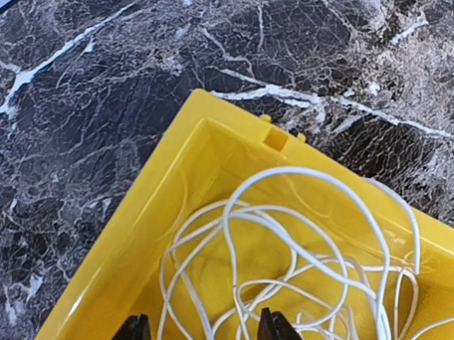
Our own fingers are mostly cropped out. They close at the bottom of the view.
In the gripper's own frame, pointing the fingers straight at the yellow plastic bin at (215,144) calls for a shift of 0.4 centimeters to the right and 3.4 centimeters up.
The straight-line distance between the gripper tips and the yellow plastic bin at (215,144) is 7.0 centimeters.
